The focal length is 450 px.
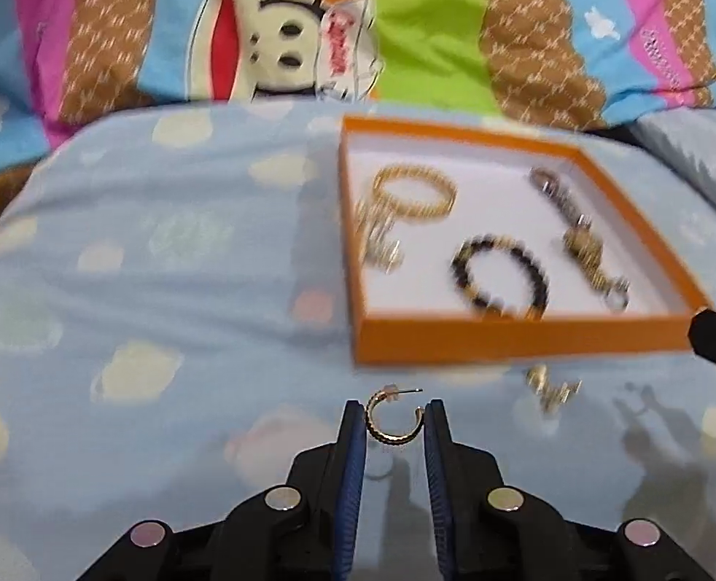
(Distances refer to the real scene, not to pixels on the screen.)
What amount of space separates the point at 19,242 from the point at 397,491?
0.27m

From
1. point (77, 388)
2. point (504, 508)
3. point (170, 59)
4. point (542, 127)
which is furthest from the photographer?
point (542, 127)

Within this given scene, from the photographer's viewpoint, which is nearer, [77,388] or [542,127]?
[77,388]

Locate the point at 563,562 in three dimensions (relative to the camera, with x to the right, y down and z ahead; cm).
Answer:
(3.0, 4.1, 5.3)

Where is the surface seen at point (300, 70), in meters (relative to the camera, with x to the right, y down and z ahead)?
(-0.064, -0.229, 0.428)

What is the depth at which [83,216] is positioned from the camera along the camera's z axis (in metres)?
0.25

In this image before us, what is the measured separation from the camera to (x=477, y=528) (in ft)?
0.22

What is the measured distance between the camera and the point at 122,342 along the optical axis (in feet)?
0.62

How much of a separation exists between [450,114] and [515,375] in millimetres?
311

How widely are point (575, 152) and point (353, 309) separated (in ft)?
0.88

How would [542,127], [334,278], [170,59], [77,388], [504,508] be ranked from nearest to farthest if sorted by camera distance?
[504,508]
[77,388]
[334,278]
[170,59]
[542,127]

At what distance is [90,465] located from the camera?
0.479 feet

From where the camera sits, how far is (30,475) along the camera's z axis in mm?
136

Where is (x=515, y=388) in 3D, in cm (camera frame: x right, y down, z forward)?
(7.1, 4.5, 19.1)

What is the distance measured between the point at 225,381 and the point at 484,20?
50.4cm

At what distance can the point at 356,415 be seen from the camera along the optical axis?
113 millimetres

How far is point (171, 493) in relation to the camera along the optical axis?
144 millimetres

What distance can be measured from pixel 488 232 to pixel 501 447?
151mm

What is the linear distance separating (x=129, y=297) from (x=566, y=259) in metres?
0.26

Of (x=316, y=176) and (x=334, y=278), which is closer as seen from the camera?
(x=334, y=278)

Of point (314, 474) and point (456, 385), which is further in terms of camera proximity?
point (456, 385)

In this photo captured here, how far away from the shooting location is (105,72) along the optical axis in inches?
15.46

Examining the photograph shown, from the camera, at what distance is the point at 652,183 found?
0.39m
